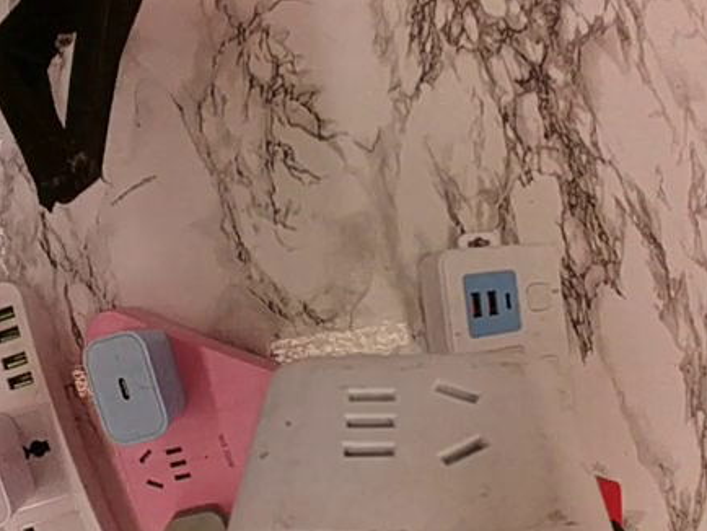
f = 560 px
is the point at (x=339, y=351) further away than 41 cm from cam no
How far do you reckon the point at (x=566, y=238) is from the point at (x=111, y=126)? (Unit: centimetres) About 28.6 cm apart.
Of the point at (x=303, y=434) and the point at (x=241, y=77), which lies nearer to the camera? The point at (x=303, y=434), it seems.
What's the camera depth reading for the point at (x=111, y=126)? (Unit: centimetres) It's 27.9 cm away.
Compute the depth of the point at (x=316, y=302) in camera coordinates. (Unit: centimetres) Close to 30.0 cm.
